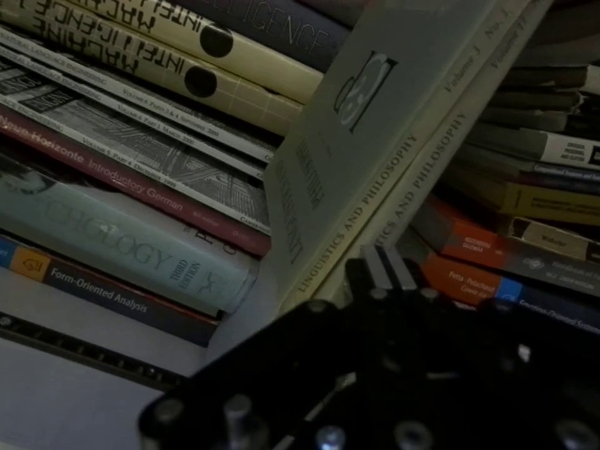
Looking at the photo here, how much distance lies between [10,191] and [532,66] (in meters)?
0.449

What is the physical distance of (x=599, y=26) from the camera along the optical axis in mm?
361

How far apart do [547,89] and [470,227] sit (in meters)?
0.138

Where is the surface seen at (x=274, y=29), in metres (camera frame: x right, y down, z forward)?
(-0.019, -0.141, 0.307)

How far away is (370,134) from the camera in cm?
19.7

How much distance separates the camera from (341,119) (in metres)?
0.239

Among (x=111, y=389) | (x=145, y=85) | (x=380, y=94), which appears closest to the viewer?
(x=380, y=94)

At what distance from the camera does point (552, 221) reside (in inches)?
15.31

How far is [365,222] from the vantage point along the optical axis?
0.613 feet

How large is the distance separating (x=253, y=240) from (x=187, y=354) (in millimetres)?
109

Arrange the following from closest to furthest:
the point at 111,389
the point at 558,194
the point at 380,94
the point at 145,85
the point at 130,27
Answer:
the point at 380,94 → the point at 111,389 → the point at 130,27 → the point at 145,85 → the point at 558,194

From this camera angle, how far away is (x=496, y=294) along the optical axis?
41.5cm

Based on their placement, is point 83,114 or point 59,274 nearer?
point 83,114

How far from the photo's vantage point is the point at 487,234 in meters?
0.390

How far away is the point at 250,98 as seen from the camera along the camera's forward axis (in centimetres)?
32.3

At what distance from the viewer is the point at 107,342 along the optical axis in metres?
0.306

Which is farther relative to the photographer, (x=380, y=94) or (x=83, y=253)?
(x=83, y=253)

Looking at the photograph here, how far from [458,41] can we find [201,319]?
10.69 inches

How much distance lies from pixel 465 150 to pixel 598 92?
12.9cm

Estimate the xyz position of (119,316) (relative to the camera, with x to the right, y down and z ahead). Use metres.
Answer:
(-0.142, 0.072, 0.335)

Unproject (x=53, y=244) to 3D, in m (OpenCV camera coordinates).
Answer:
(-0.176, 0.014, 0.305)

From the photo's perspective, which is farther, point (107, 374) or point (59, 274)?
point (59, 274)

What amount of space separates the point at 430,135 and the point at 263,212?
0.173 metres
